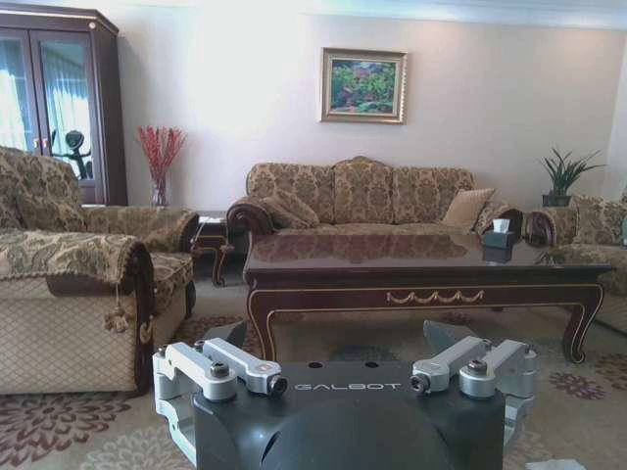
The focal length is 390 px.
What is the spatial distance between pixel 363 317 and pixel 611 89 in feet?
11.96

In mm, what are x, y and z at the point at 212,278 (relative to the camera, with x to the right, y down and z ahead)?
(-865, 319, 3236)

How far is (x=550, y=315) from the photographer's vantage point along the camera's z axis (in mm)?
2520

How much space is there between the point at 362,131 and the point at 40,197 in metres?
2.72

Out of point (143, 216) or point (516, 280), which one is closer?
point (516, 280)

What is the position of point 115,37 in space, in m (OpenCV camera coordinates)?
(-1.729, -1.755, 3.300)

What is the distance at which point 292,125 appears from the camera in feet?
11.92

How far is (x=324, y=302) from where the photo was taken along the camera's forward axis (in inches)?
67.22

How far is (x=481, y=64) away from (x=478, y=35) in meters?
0.26

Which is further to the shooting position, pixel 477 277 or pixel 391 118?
pixel 391 118

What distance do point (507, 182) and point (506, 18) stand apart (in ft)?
5.12

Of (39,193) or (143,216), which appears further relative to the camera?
(143,216)

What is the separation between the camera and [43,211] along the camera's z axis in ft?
5.67

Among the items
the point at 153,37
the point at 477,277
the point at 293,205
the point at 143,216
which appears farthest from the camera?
the point at 153,37

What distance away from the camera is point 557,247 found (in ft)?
8.66

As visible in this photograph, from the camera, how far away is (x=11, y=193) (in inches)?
64.32

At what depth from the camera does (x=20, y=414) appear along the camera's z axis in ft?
4.72

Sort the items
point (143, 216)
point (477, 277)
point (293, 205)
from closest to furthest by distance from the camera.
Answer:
point (477, 277), point (143, 216), point (293, 205)

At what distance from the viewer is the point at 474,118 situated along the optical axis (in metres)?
3.77

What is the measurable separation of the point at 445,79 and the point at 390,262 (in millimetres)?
2692

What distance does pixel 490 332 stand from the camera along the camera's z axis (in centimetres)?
223.2

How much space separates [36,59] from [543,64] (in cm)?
446.4

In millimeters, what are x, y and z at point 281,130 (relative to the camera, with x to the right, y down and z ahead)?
(-317, -1036, 3632)
